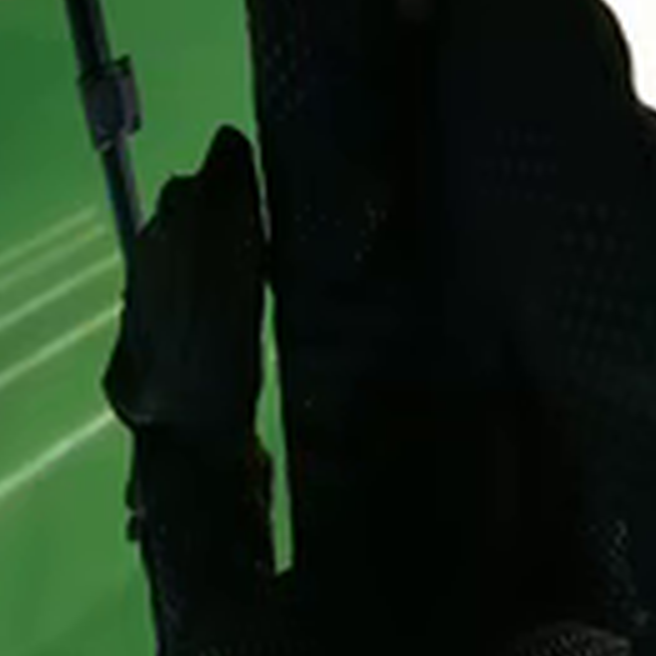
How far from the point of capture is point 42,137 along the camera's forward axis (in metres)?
1.170

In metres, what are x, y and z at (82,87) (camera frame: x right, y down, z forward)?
(-0.172, -0.097, 0.420)

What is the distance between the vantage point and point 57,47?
1166 millimetres

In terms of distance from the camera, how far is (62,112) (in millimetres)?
1182

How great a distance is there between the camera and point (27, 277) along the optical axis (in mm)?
1180

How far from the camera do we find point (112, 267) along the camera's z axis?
4.102 ft

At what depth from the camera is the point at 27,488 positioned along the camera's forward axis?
122.5cm

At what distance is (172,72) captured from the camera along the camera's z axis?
4.144 ft

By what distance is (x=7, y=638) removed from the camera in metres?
1.244

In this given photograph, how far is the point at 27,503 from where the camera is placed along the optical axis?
1.229 meters

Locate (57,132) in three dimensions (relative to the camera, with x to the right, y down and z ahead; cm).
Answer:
(-52.9, -22.0, 118.0)
